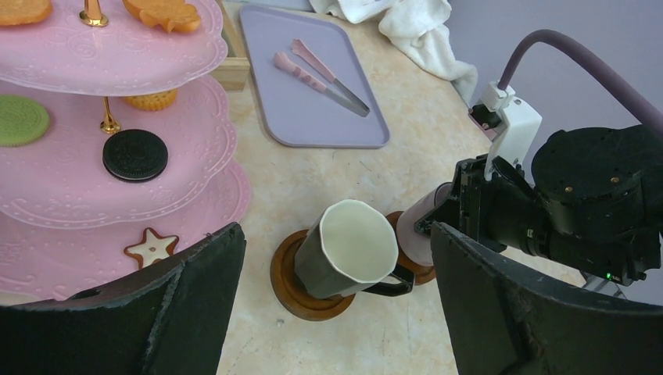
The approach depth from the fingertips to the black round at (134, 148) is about 4.4 inches.
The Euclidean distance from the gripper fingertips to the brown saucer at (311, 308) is 10.1 inches.
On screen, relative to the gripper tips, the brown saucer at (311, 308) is lower.
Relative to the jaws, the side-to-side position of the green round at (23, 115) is 9.2 inches left.
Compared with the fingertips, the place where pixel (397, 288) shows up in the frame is lower.
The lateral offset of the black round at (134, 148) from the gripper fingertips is 6.3 inches left.
